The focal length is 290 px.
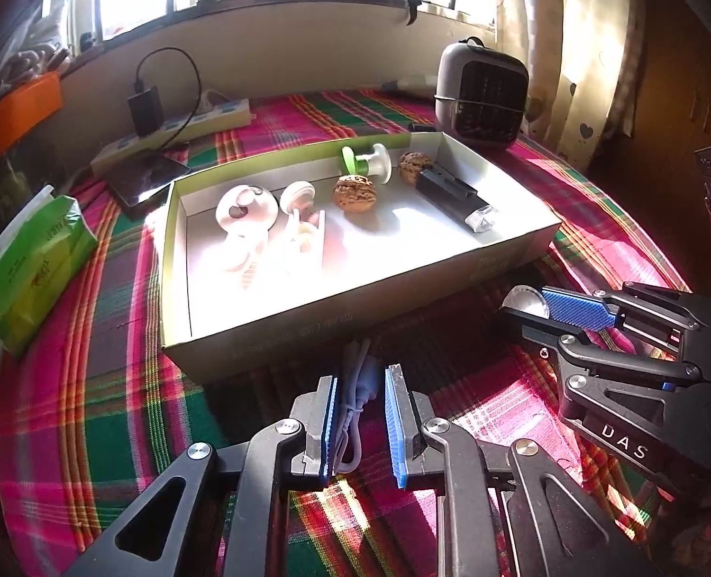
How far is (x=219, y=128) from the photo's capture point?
0.320 metres

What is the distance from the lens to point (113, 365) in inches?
4.78

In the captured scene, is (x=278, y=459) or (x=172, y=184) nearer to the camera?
(x=278, y=459)

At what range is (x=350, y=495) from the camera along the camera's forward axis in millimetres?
96

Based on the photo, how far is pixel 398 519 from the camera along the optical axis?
0.294 feet

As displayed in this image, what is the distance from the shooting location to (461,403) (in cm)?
12.3

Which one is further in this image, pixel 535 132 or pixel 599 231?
pixel 535 132

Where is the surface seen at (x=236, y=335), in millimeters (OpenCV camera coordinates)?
(-45, 17, 103)

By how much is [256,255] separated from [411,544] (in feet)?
0.550

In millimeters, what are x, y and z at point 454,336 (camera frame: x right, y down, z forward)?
(52, 25, 146)

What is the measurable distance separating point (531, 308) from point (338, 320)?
0.105m

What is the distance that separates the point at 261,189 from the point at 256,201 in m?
0.015

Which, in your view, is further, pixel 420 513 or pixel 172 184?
pixel 172 184

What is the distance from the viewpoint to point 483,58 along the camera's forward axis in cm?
21.8

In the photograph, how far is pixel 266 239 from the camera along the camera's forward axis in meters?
0.173

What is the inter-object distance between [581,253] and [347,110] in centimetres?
36.7

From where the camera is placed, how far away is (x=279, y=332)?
0.374 feet
